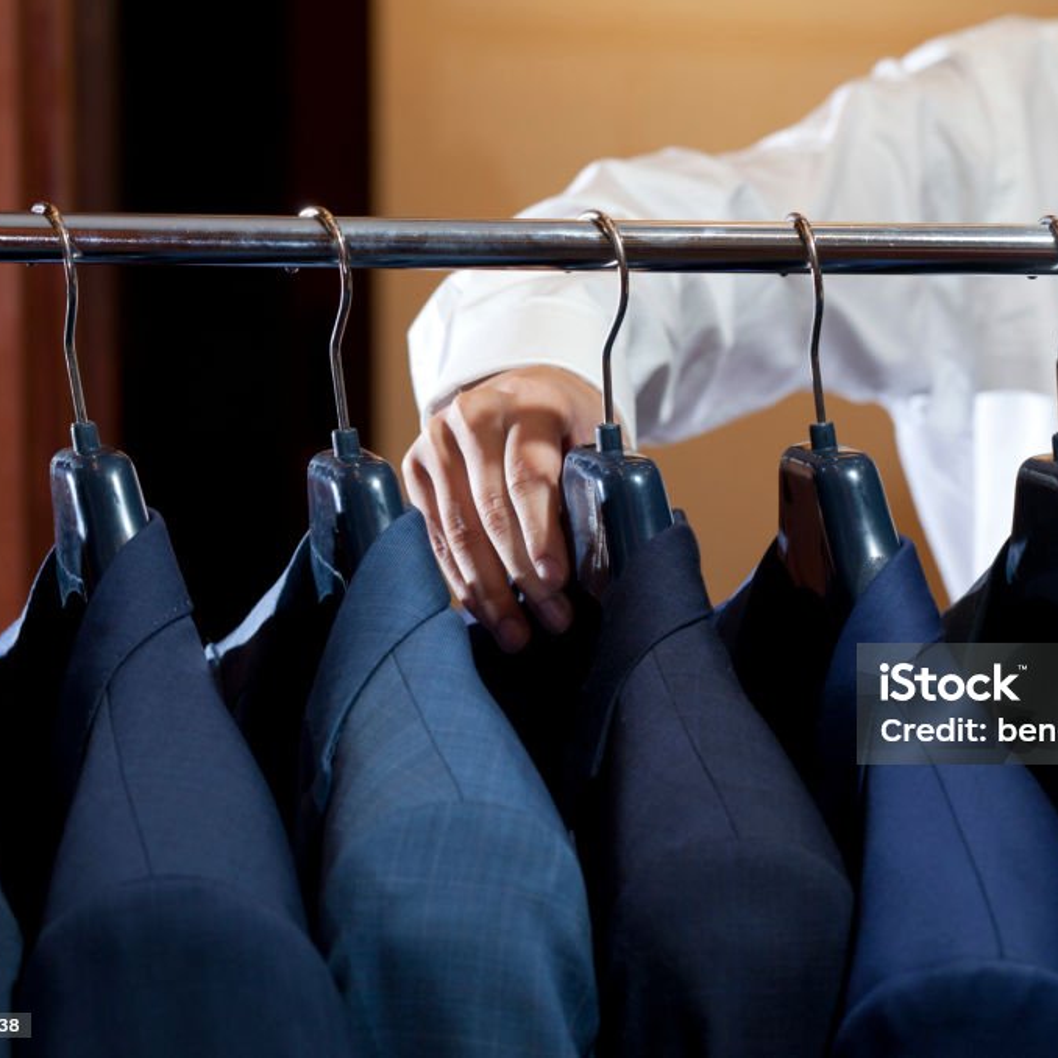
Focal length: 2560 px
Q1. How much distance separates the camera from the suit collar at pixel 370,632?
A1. Roughly 114.8 cm

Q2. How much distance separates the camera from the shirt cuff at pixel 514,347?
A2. Roughly 145.0 cm

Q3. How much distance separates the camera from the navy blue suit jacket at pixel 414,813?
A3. Roughly 106.8 cm

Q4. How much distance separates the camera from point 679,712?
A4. Roughly 113.5 cm

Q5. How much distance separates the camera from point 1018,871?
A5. Roughly 109.3 cm

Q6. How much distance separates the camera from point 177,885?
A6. Roughly 102.2 cm

